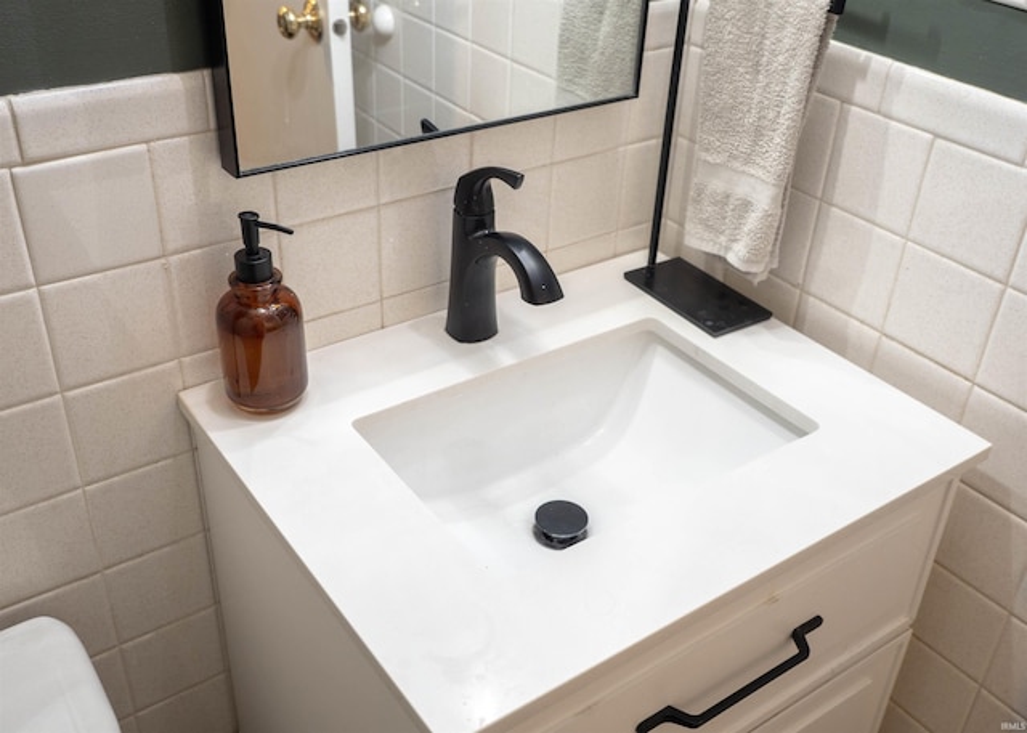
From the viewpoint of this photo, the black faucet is 1.47 m away.
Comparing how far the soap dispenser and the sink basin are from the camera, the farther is the sink basin.
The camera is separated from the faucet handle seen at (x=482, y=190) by 1.45 m.
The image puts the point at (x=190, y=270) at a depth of 1.38 m.
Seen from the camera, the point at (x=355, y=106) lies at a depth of 1.40 m.
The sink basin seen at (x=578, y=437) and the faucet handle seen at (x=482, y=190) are 0.30 m apart.
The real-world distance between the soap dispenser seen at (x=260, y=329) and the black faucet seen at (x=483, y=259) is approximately 0.23 m.
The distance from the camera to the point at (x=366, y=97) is 1.40 m.
